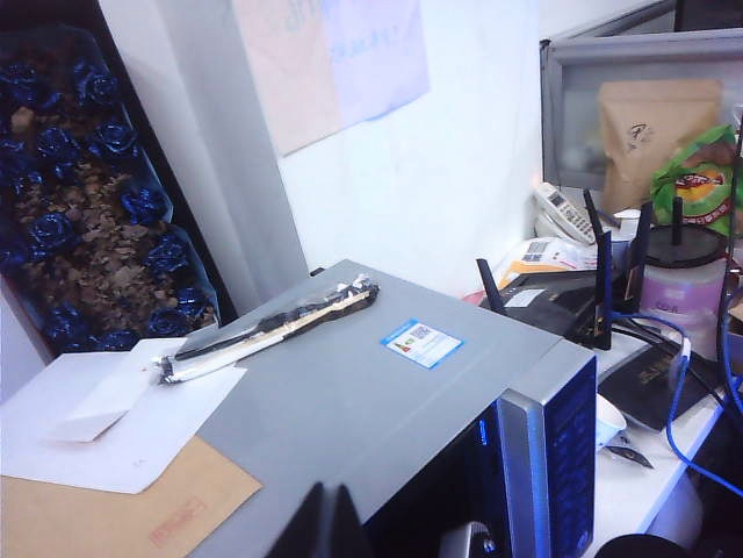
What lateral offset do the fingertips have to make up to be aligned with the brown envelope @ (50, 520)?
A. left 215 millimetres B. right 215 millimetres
A
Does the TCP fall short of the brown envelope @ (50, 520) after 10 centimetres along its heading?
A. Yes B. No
A
